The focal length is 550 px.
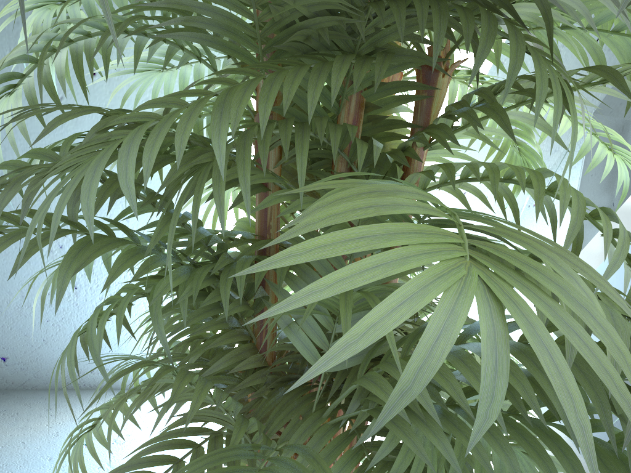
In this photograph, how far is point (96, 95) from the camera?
143 cm

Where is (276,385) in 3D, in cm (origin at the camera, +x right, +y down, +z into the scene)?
(-4, 17, 62)

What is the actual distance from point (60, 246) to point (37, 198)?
149 centimetres

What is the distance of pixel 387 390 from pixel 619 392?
0.84 ft

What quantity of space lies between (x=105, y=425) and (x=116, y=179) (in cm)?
189

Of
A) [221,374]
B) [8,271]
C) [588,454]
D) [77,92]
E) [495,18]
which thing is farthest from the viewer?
[8,271]

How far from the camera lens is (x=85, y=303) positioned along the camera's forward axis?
1995 millimetres

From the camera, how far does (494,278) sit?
0.22 m

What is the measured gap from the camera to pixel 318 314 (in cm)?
53

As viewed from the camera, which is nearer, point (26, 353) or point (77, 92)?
point (77, 92)

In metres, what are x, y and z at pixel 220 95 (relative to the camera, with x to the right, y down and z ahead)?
(-0.08, -0.11, 0.44)

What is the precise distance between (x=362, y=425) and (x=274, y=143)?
311mm

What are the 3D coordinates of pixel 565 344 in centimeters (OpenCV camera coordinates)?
(16, 7, 35)

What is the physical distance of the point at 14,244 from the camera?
5.69ft

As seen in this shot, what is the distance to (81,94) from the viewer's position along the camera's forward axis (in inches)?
55.9

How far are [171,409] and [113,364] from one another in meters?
0.31

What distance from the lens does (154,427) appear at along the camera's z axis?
0.67 meters

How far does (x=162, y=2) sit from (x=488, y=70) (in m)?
1.34

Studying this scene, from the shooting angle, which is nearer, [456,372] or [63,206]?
[63,206]

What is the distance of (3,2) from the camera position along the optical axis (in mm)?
1232

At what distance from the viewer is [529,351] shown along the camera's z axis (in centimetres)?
41

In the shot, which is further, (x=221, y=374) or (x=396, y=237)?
(x=221, y=374)

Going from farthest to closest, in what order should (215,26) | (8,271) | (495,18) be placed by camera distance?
(8,271), (215,26), (495,18)
